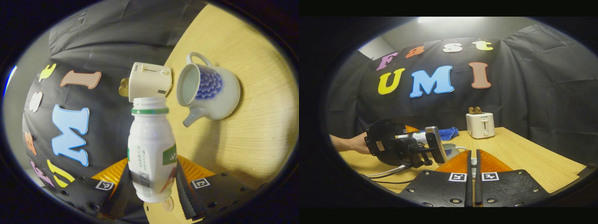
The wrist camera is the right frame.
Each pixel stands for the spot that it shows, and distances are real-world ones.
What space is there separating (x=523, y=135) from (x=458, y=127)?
1.642 feet

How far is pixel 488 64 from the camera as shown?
70.9 cm

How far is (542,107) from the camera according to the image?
1.308 feet

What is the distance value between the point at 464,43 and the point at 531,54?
0.658 meters

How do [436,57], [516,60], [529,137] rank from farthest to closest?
1. [436,57]
2. [516,60]
3. [529,137]

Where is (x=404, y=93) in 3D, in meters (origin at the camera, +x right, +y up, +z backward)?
(-0.395, 0.180, -0.804)

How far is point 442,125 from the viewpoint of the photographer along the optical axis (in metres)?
0.763

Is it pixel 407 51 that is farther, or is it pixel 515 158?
pixel 407 51

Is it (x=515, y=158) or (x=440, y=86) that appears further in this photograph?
(x=440, y=86)

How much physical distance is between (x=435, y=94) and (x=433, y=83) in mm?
104

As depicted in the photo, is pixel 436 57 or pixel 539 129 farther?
pixel 436 57

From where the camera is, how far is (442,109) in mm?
750

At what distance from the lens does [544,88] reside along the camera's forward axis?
375 millimetres

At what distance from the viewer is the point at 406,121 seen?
80.2cm

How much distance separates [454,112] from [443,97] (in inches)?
5.94

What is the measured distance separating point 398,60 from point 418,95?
596 millimetres

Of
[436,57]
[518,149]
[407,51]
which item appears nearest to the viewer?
[518,149]

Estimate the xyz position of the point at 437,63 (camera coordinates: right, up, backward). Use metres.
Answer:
(-0.116, 0.492, -0.785)

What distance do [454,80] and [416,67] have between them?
0.414m

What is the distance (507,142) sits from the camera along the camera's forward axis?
0.360m

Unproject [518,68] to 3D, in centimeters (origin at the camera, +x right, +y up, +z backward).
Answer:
(52.1, 40.2, -55.9)

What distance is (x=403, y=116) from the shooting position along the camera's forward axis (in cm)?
80.5

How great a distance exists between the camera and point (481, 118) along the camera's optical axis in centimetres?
47.0
